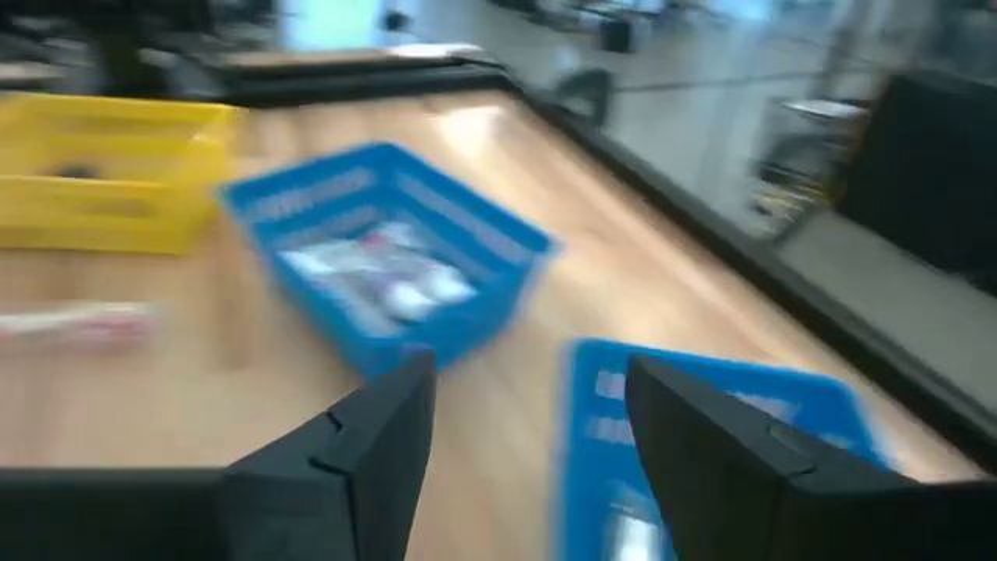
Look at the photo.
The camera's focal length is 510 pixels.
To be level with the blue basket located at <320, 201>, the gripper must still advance 21.4 centimetres.
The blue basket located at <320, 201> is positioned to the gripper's left.
